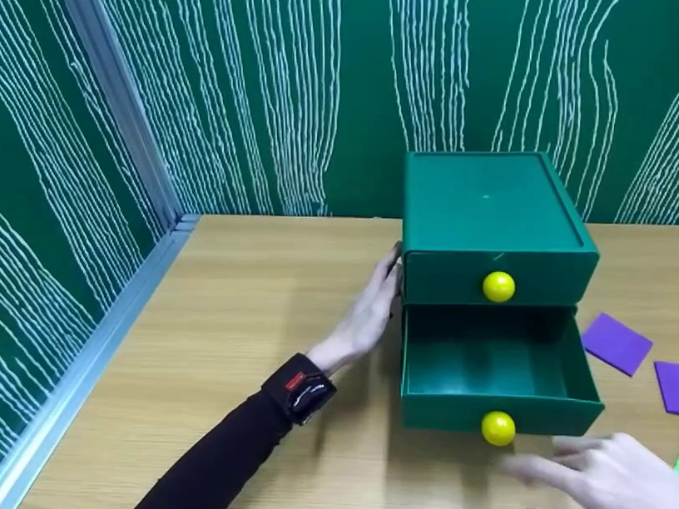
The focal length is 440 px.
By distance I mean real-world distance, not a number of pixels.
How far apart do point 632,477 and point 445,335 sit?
0.242 metres

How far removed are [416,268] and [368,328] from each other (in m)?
0.081

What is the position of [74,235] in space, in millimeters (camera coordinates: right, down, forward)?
(-403, -28, 712)

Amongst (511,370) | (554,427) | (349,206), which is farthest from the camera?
(349,206)

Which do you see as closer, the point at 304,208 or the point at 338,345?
the point at 338,345

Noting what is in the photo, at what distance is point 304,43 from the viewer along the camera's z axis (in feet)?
2.235

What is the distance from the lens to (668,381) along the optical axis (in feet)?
1.699

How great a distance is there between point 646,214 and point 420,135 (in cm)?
46.1

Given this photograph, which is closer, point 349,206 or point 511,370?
point 511,370

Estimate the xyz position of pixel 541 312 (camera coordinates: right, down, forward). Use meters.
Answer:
(0.249, 0.071, 0.519)

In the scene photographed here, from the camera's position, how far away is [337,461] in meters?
0.491

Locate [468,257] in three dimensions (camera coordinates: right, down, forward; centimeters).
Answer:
(12.5, 0.3, 41.9)

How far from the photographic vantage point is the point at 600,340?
1.864 feet

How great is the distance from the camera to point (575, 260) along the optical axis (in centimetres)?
40.6

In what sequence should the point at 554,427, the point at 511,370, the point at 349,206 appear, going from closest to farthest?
1. the point at 554,427
2. the point at 511,370
3. the point at 349,206

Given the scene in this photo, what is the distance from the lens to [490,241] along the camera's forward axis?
0.418m

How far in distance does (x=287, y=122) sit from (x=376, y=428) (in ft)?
1.717

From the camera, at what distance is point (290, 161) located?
32.59 inches

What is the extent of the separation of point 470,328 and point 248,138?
52.4 cm

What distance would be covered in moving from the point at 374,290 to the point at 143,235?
0.596 meters

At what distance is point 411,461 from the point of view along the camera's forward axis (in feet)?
1.573

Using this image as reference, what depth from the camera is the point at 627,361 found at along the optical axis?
0.544 metres
